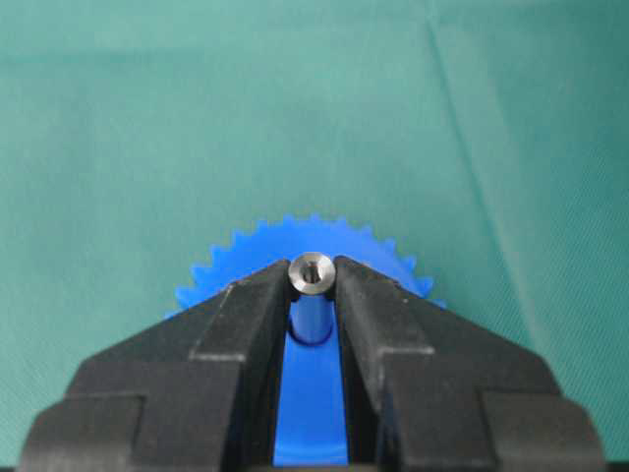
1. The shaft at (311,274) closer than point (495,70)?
yes
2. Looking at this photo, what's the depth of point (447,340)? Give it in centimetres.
9.2
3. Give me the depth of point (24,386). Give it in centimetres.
20.8
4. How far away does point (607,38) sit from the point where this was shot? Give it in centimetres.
27.4
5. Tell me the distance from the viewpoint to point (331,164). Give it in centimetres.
24.5
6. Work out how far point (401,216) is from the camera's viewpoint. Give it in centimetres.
23.7
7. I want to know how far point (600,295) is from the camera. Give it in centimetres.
22.5
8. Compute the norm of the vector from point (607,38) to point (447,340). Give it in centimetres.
23.4
